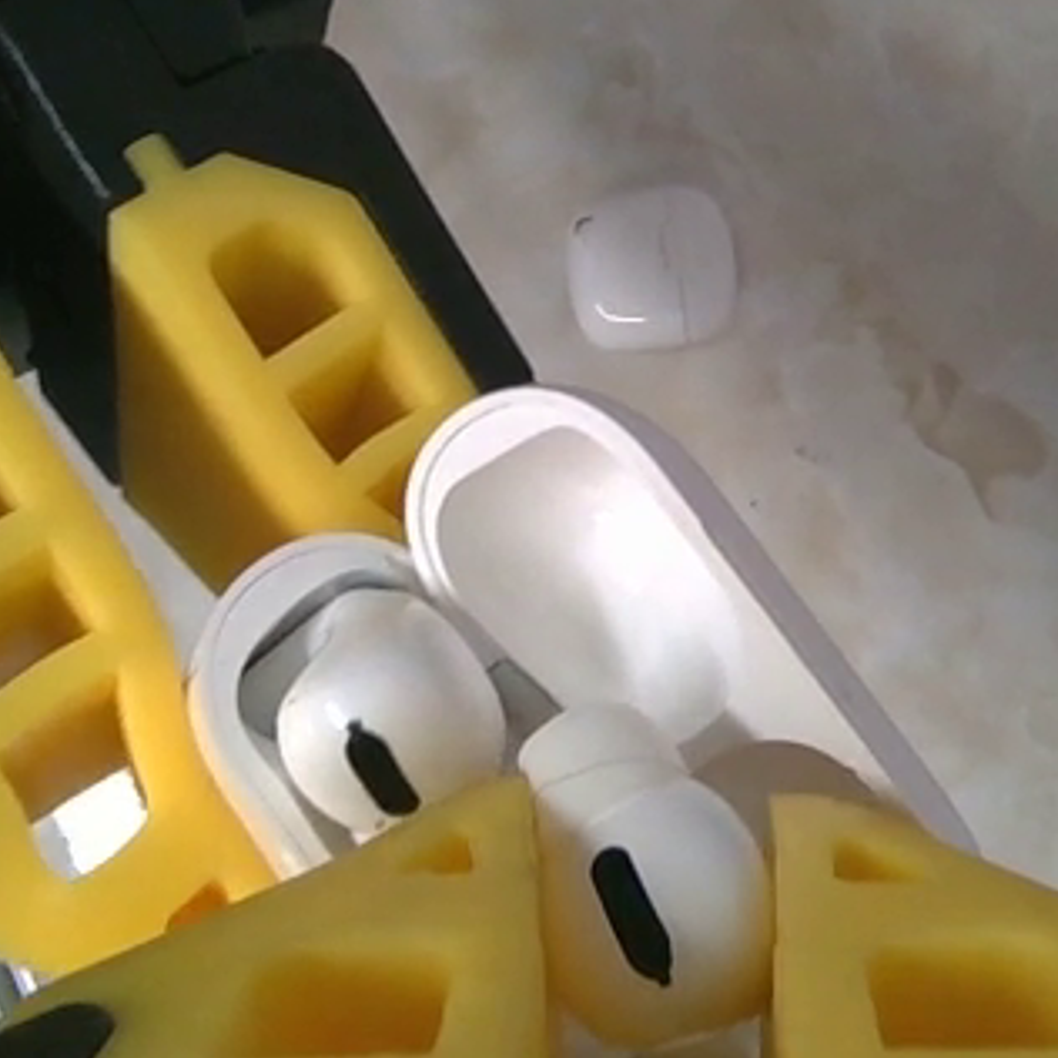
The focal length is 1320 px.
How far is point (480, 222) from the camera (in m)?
0.383
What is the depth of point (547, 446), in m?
0.096
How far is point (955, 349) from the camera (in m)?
0.364
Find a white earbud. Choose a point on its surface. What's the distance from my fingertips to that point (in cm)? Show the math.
Where the fingertips would meet: pixel (665, 866), depth ≈ 9.3 cm
White earbud: pixel (661, 922), depth ≈ 7.5 cm
Ahead = object depth - fingertip depth = 7.5 - 9.3 = -1.8 cm
Right of the fingertips ≈ 0.0 cm
Down from the fingertips ≈ -0.4 cm
Distance = √(ahead² + right² + down²) = √((-1.8)² + 0.0² + (-0.4)²) = 1.8 cm
